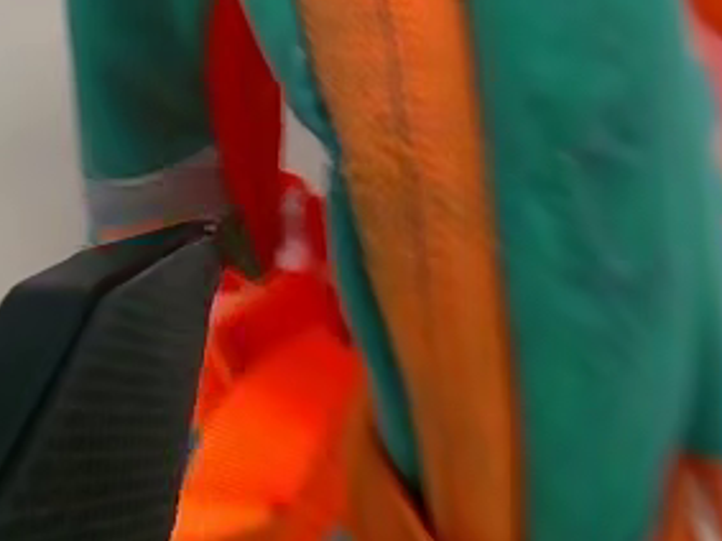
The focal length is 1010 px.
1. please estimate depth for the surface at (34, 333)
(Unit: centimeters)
Somewhere near 7.3 centimeters.
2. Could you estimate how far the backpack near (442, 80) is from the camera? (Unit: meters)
It's about 0.085 meters away.
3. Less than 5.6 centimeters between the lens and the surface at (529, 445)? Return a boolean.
false
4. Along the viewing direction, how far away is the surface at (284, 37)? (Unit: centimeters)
Maybe 8.9 centimeters.
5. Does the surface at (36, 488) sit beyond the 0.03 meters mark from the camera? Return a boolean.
true
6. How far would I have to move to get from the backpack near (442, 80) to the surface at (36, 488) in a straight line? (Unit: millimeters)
Looks like 44 millimeters.
